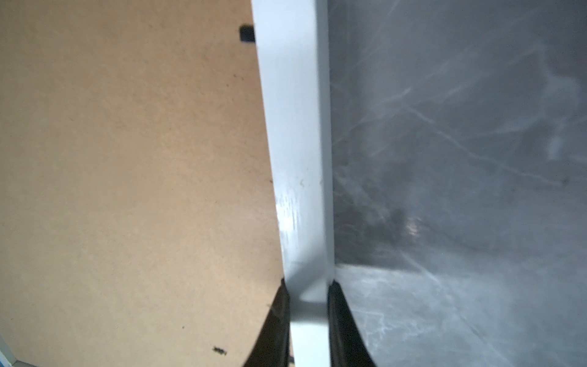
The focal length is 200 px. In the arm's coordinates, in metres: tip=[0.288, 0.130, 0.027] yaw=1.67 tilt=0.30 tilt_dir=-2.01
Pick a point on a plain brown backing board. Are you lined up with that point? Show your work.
Plain brown backing board: at (141, 273)
Spot straight below the gripper: (311, 272)
Gap right in the picture ≈ -0.109 m
Gap up in the picture ≈ -0.017 m
Picture right, in the arm's axes = (cos(yaw), sin(yaw)) = (cos(1.67), sin(1.67)) = (-0.099, 0.995)
Picture up, in the arm's axes = (-sin(yaw), cos(yaw)) = (-0.995, -0.099)
Move = gap right × picture right + gap up × picture up = -0.109 × (-0.099, 0.995) + (-0.017) × (-0.995, -0.099) = (0.028, -0.107) m
Goal = tip + move = (0.288, 0.130) + (0.028, -0.107) = (0.316, 0.023) m
Length of the move = √(0.028² + (-0.107)²) = 0.111 m
Lined up (within 0.02 m)? 0.111 ≥ 0.02, so no
